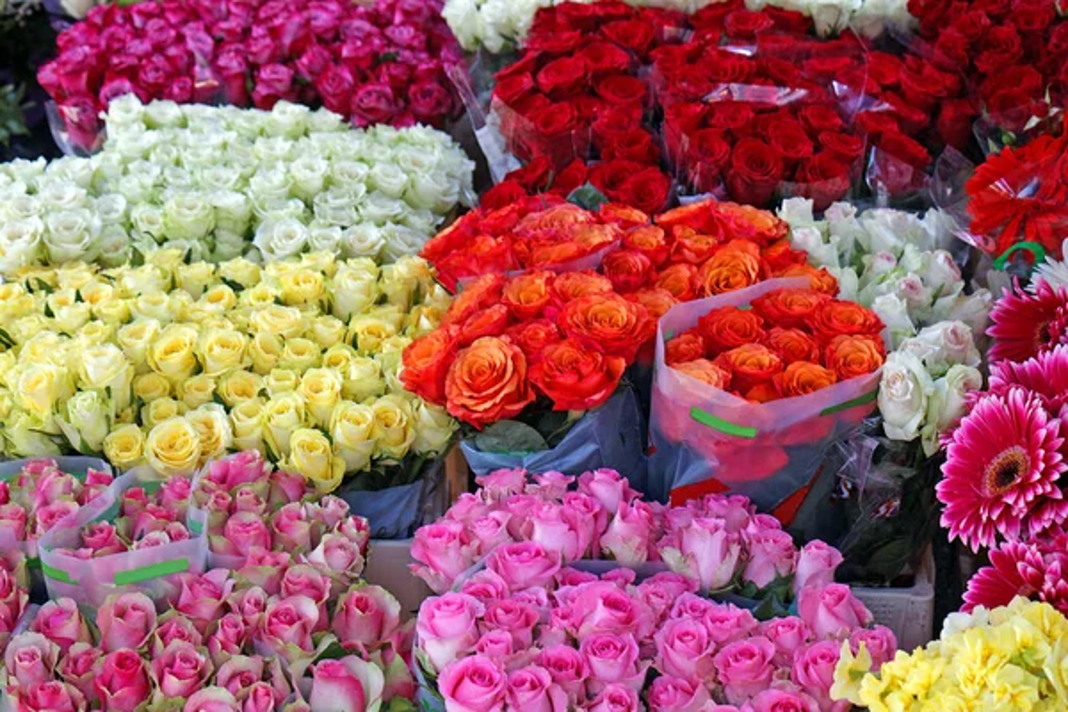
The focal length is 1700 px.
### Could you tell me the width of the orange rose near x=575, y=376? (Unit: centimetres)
7.1 centimetres

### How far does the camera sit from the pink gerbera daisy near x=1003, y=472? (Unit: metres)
1.210 metres

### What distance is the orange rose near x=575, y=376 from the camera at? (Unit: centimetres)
134.1 centimetres

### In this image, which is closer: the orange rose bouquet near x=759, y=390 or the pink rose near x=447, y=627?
the pink rose

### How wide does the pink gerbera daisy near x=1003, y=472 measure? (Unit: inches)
4.6 inches

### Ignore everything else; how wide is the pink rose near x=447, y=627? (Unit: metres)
0.051 metres

